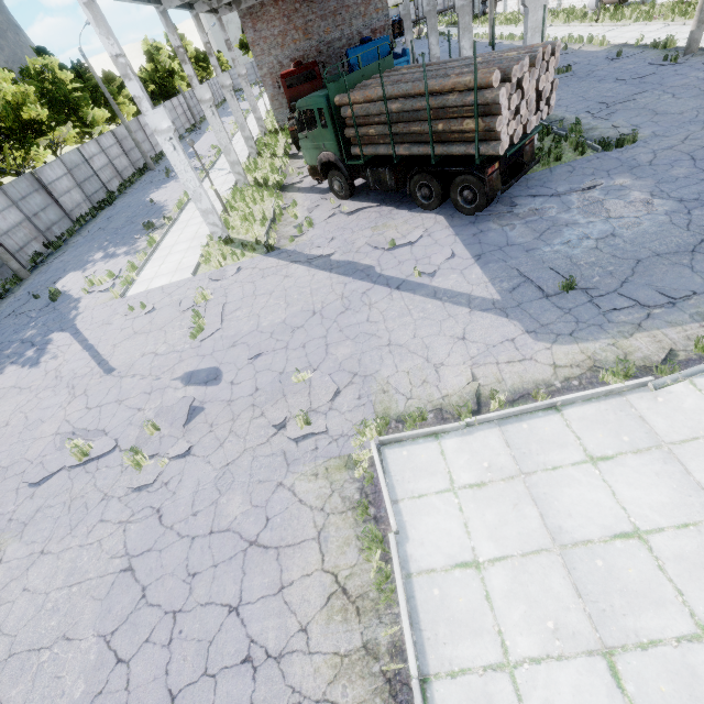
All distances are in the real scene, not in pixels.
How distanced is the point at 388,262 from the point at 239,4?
27.1m

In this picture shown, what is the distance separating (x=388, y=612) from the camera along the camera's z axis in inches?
176

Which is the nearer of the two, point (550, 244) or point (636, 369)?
point (636, 369)

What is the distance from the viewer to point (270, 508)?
5.89 meters

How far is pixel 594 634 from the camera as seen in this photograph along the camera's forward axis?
3850 millimetres

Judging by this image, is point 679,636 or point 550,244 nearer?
point 679,636

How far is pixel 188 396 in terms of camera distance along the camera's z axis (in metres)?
8.15

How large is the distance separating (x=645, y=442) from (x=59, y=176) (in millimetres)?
33506

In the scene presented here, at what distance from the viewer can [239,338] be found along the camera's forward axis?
967cm

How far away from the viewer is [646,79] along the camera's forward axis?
15398 millimetres

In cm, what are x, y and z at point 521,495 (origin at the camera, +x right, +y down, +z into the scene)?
(242, 205, 502)

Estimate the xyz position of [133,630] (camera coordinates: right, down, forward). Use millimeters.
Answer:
(-3174, 4054, 5117)

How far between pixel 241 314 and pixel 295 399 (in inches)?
169

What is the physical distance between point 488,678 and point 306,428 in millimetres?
4342

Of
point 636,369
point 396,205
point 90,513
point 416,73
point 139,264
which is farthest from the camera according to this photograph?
point 139,264

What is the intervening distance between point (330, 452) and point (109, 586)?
4094 millimetres

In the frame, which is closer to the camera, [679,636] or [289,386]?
[679,636]

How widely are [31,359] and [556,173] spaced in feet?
61.5

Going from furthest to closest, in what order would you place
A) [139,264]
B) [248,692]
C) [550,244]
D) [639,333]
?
1. [139,264]
2. [550,244]
3. [639,333]
4. [248,692]

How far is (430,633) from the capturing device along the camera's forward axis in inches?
166

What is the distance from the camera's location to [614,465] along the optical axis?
4969 mm

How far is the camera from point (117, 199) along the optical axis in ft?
90.7

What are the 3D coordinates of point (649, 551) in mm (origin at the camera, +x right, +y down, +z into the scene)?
(3563, 2391, 4215)
